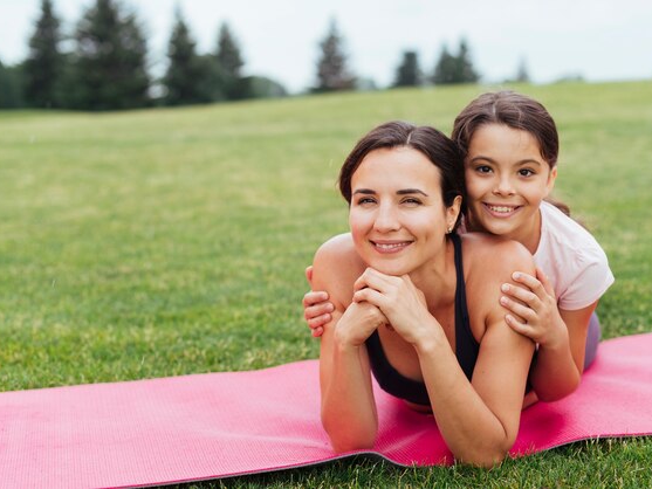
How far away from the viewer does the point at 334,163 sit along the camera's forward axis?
58.9 ft

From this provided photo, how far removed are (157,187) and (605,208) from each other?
7818 mm

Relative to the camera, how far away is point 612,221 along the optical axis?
1000 centimetres

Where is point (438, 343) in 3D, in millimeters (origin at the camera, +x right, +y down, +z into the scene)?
(414, 364, 2893)

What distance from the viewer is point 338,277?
10.8 ft

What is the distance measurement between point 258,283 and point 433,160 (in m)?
4.35

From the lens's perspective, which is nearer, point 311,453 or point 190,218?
point 311,453

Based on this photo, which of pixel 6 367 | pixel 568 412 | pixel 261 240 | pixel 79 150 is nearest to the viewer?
pixel 568 412

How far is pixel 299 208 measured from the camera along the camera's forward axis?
12.2 metres

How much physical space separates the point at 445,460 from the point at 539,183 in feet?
4.24

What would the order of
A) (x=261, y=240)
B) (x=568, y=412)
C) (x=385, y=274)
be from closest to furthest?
(x=385, y=274), (x=568, y=412), (x=261, y=240)

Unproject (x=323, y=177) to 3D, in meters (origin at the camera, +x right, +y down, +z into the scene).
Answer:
(-0.05, -1.34, 15.69)

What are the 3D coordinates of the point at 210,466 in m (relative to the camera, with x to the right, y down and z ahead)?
(-0.47, 0.90, 3.21)

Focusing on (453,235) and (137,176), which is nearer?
(453,235)

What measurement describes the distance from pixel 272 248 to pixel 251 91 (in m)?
56.3

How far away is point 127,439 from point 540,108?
94.6 inches

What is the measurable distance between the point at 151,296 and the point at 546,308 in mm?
4404

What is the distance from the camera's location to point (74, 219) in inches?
452

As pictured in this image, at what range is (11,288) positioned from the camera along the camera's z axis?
7.15 m

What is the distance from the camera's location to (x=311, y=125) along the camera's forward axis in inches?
1006

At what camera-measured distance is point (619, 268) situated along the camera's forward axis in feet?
24.1

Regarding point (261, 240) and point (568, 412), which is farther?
point (261, 240)

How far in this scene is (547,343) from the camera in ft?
10.8
